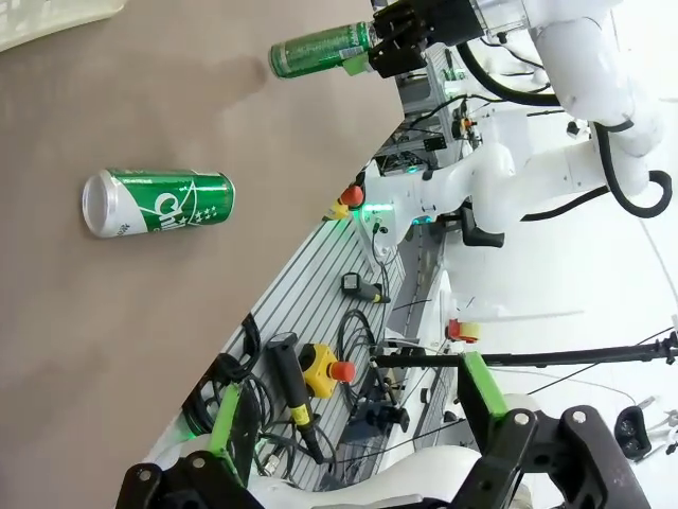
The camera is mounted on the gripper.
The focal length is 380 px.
Operator: Compare the depth of the spot at pixel (227, 329) and the spot at pixel (543, 434). Which is farther?
Robot: Probably the spot at pixel (227, 329).
Operator: Compare the depth of the spot at pixel (412, 133) and the red button at (321, 365). Which is farther?
Robot: Probably the spot at pixel (412, 133).
Operator: Compare the depth of the spot at pixel (435, 320) and the spot at pixel (283, 220). Which is farther?
Robot: Probably the spot at pixel (435, 320).
Operator: Compare the depth of the spot at pixel (181, 294) and the spot at pixel (506, 446). Which is farther?
Robot: Probably the spot at pixel (181, 294).
Operator: Work out how far the spot at pixel (543, 434) is from the red button at (321, 365). (Unit: mm)
Robot: Best guess: 633 mm.
